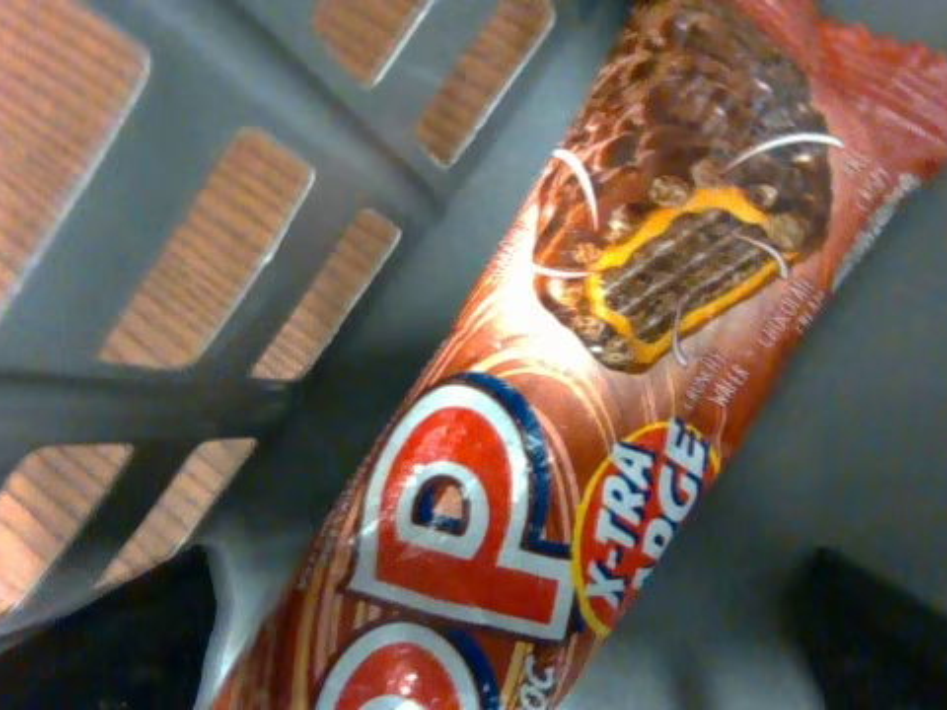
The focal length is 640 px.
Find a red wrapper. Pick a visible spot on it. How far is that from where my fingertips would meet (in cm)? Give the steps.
Where the fingertips would meet: at (494, 582), depth ≈ 9.5 cm
Red wrapper: at (766, 125), depth ≈ 8.5 cm
Ahead = object depth - fingertip depth = 8.5 - 9.5 = -1.0 cm
Right of the fingertips ≈ 3.6 cm
Down from the fingertips ≈ -6.4 cm
Total distance = √(ahead² + right² + down²) = √((-1.0)² + 3.6² + (-6.4)²) = 7.4 cm
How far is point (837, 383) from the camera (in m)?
0.10
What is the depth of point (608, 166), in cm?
8.7
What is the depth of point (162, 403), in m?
0.07
